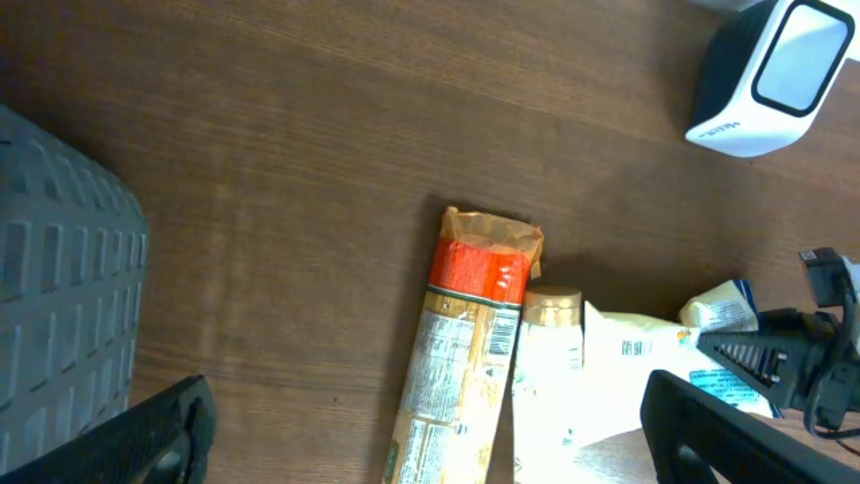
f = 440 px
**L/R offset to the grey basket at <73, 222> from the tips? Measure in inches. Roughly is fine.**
6 inches to the left

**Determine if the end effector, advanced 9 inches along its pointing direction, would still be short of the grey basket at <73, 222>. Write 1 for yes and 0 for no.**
0

